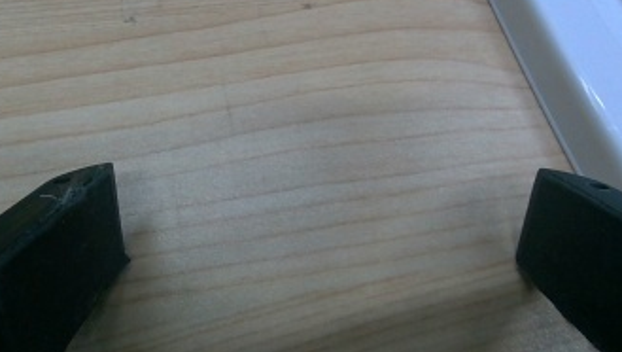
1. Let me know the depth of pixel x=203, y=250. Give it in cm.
9.6cm
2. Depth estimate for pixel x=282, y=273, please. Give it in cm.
9.5cm
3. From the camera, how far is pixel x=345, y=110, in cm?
11.4cm
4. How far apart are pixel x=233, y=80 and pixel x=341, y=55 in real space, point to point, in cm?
3.2cm
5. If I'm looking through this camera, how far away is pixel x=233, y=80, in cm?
11.5cm
